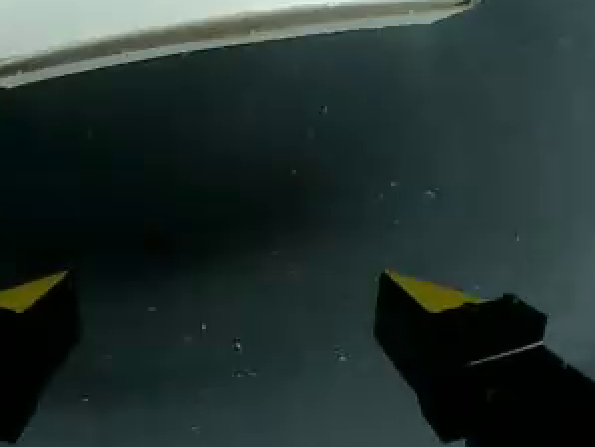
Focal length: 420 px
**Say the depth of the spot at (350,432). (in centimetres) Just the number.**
22.0

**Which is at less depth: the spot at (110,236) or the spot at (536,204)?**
spot at (110,236)

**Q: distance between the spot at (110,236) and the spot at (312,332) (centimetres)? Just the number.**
10.3

